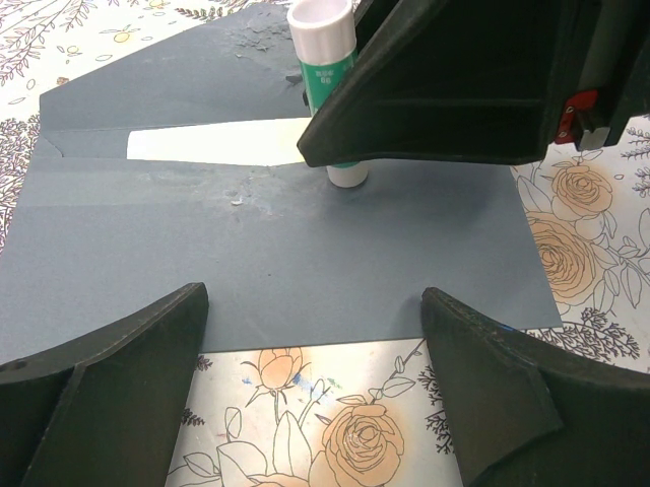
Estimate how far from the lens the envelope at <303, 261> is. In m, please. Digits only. 0.161
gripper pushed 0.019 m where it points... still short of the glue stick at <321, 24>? Yes
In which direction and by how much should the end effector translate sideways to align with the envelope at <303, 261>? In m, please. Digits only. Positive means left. 0.004
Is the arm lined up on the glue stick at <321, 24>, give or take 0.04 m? No
